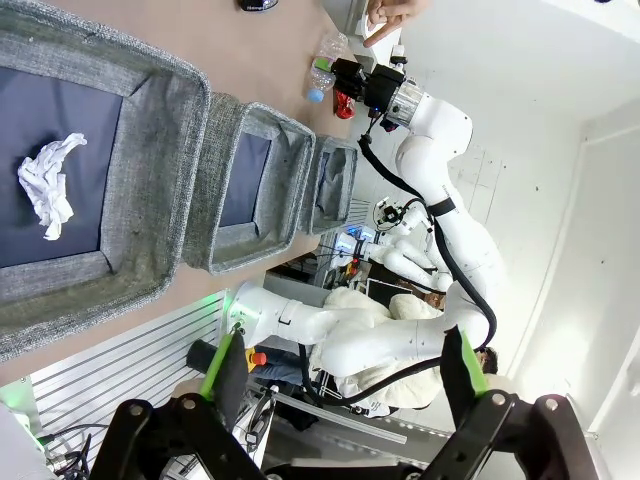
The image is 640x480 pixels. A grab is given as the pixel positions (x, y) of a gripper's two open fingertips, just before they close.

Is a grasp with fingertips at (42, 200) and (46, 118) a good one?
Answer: No

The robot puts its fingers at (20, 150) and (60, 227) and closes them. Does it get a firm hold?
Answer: Yes

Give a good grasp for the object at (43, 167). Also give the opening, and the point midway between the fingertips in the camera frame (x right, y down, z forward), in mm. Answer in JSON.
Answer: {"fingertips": [[10, 155], [73, 164]], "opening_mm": 69, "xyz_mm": [-229, -70, 228]}

